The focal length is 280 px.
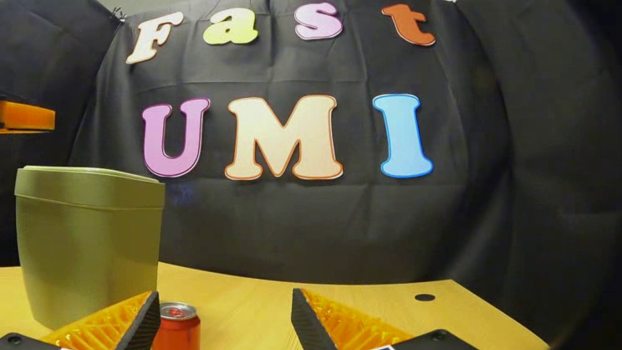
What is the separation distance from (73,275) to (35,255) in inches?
2.88

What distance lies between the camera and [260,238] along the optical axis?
0.756 m

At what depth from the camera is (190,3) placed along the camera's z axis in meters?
1.047

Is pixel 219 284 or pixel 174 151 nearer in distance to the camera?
pixel 219 284

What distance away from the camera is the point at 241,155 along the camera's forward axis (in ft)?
2.666

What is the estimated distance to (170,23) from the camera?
0.996 meters

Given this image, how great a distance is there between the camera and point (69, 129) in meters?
0.771

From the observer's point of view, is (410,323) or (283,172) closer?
(410,323)

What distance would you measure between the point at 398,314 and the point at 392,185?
42.0 cm

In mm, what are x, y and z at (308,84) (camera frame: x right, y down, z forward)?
(5, -356, 886)

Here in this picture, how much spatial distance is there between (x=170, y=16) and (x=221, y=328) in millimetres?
1510

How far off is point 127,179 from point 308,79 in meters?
0.760

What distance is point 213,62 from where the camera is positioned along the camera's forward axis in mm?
916

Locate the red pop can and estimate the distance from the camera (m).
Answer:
[176, 338], 0.224 m

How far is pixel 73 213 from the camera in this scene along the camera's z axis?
21.2 cm

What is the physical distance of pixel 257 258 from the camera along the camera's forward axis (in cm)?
74.5

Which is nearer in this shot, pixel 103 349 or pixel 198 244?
pixel 103 349

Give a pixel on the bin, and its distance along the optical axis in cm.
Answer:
(84, 242), 21.5 cm

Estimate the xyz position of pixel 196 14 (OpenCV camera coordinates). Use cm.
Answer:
(-49.8, -92.3, 101.2)
